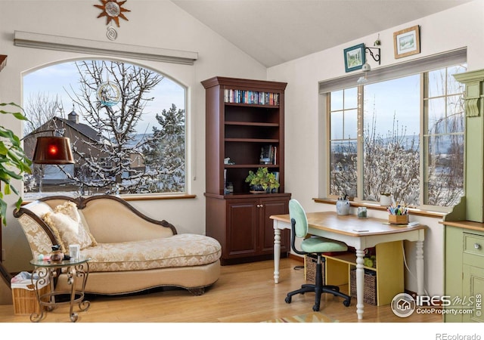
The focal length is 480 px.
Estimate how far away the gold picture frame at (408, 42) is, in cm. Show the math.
Edges: (419, 25), (395, 59)
Real span ~ 38.1 cm
Span in pixels = sqrt((419 - 395)**2 + (59 - 25)**2) = 42 px
Distance from the camera = focal length * real span / span in pixels = 480 * 38.1 / 42 = 435.4 cm
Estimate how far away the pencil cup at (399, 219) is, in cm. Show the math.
Edges: (388, 219), (408, 219)
Real span ~ 18.2 cm
Span in pixels = 408 - 388 = 20 px
Distance from the camera = focal length * real span / span in pixels = 480 * 18.2 / 20 = 436.8 cm
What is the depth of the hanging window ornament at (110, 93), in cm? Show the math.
Edges: (108, 80), (108, 107)
Real span ~ 31.5 cm
Span in pixels = 107 - 80 = 27 px
Distance from the camera = focal length * real span / span in pixels = 480 * 31.5 / 27 = 560.0 cm
